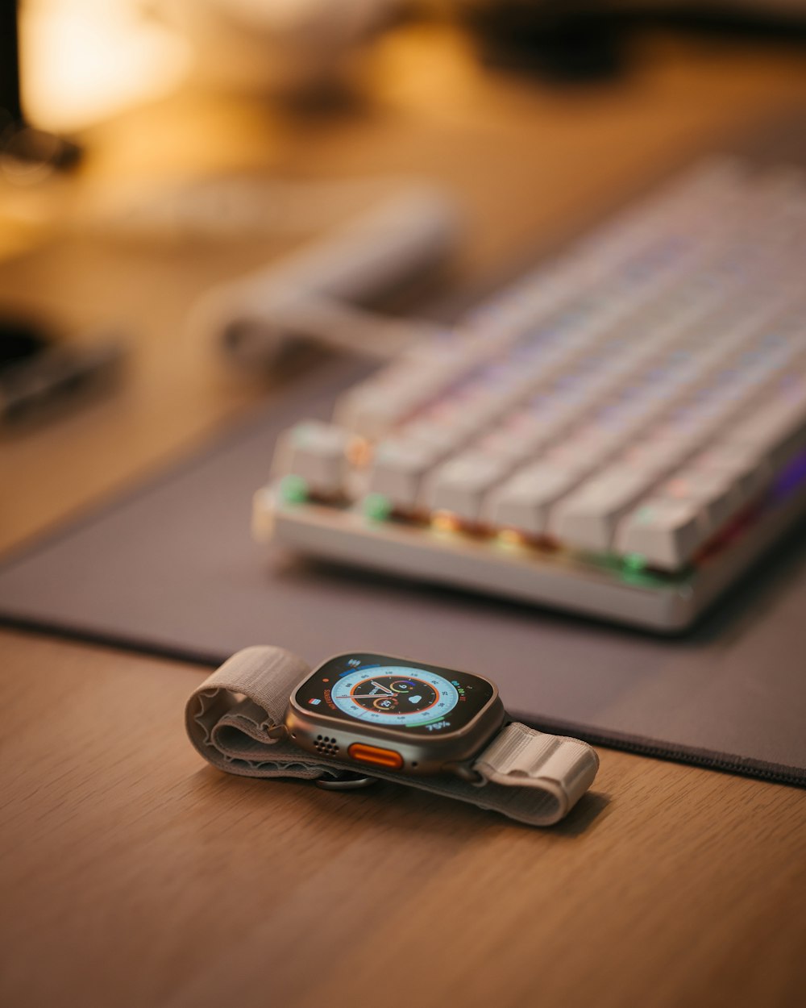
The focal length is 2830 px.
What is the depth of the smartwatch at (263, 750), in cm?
67.2
